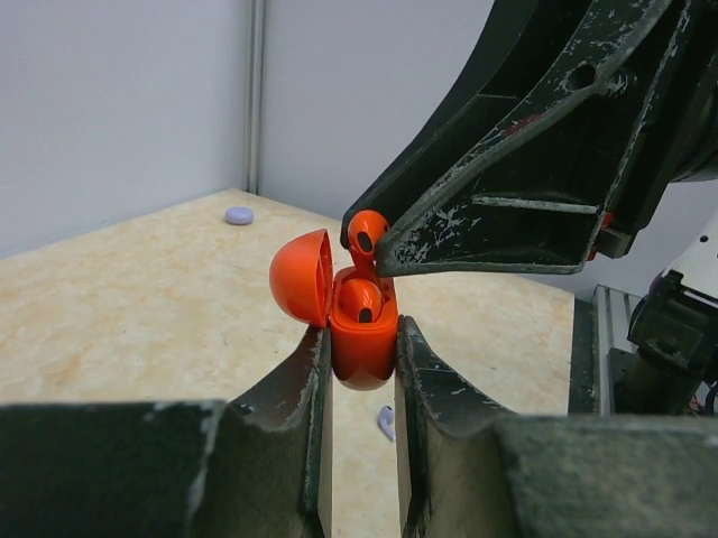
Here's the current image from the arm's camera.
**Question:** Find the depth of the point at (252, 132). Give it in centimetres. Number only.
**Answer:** 91.8

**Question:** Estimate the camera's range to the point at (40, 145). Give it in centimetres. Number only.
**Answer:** 57.3

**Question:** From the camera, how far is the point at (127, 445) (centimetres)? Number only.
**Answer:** 3.7

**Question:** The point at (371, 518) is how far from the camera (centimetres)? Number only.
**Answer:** 32.6

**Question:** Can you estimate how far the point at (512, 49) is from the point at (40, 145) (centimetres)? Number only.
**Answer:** 64.9

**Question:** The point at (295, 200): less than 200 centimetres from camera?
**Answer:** Yes

